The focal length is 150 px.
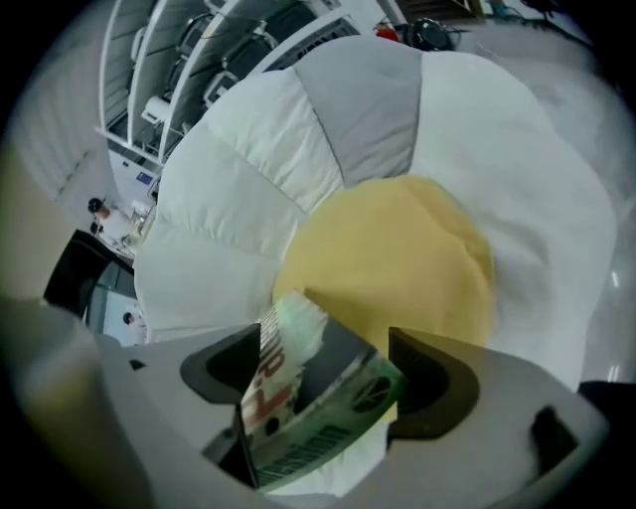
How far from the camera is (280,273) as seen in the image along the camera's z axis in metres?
0.311

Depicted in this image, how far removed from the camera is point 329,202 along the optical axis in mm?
299

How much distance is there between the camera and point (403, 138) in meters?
0.195

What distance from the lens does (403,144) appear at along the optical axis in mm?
201

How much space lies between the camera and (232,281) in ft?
0.892

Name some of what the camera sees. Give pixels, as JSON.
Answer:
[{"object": "sofa", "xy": [397, 120]}, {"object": "book", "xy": [309, 399]}]

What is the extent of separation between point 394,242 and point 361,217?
2.82 inches

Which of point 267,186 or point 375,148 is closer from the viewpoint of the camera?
point 375,148

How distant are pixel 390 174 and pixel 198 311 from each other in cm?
43.7

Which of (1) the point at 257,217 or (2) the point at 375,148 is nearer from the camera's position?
(2) the point at 375,148

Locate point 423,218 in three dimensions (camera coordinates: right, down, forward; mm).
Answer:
(121, -45, 157)

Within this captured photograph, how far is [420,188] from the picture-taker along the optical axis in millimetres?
179

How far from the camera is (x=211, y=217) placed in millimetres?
255

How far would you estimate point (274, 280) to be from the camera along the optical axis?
0.315m

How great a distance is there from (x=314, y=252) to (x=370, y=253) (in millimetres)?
103

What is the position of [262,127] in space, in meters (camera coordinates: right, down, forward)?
(-0.113, -0.247, 0.227)

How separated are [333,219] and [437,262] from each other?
17.8 cm
